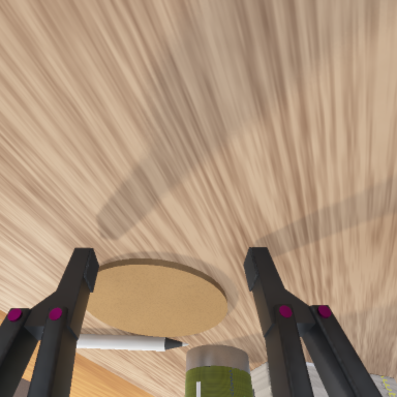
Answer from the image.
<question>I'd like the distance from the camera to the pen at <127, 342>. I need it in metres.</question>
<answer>~0.197 metres.</answer>
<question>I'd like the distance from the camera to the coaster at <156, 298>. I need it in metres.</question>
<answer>~0.156 metres.</answer>
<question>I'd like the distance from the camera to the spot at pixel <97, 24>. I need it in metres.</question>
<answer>~0.067 metres.</answer>
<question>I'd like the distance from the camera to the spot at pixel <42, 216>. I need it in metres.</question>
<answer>~0.116 metres.</answer>
